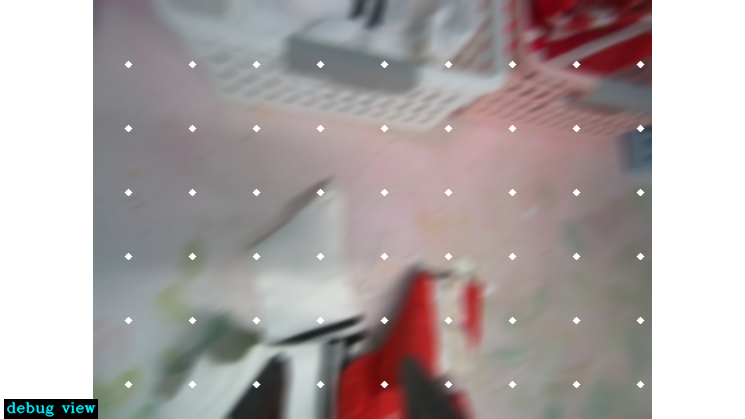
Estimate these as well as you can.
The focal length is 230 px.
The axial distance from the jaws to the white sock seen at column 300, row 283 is 91 mm.
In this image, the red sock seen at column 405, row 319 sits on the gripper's right.
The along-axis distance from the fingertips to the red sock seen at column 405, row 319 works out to 76 mm.
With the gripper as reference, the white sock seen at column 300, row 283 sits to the left.
